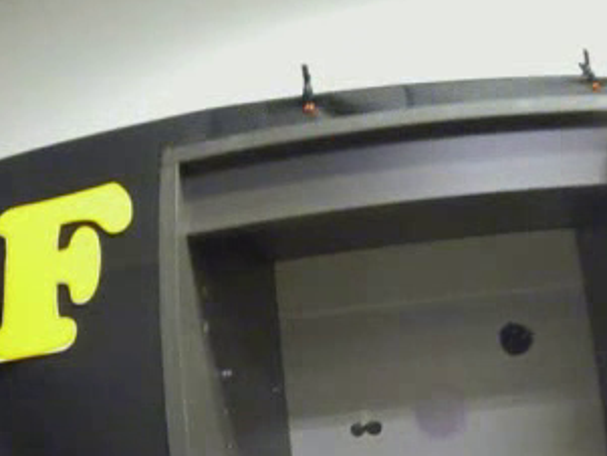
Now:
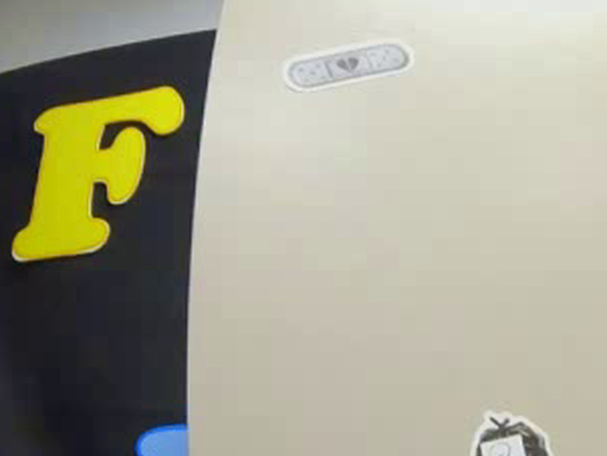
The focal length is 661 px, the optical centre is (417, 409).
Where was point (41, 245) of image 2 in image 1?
[15, 345]
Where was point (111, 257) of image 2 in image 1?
[82, 352]
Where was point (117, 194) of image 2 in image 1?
[80, 294]
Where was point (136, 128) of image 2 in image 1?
[89, 227]
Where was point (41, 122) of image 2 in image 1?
[0, 223]
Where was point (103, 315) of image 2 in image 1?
[82, 404]
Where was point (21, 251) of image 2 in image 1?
out of view
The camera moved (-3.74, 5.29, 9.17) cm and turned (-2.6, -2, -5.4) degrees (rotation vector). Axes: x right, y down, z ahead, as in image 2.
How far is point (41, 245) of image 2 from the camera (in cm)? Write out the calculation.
Same point in image 1: (15, 345)
Lens distortion: too large to triangulate
Depth ≈ 78.7 cm
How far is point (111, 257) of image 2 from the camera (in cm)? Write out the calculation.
Same point in image 1: (82, 352)
Lens distortion: too large to triangulate
Depth ≈ 78.1 cm
